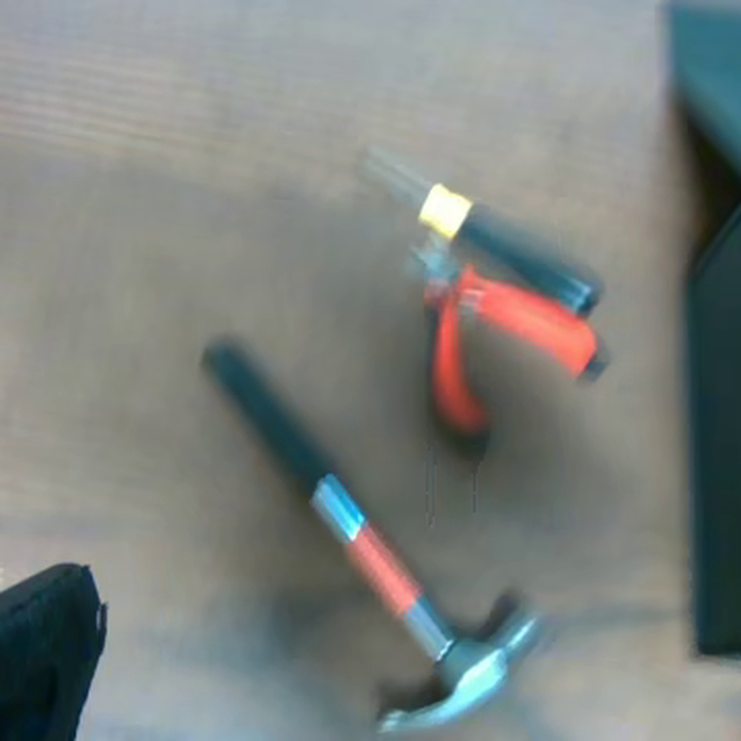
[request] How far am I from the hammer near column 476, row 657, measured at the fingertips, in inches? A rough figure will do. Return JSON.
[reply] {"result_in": 7}
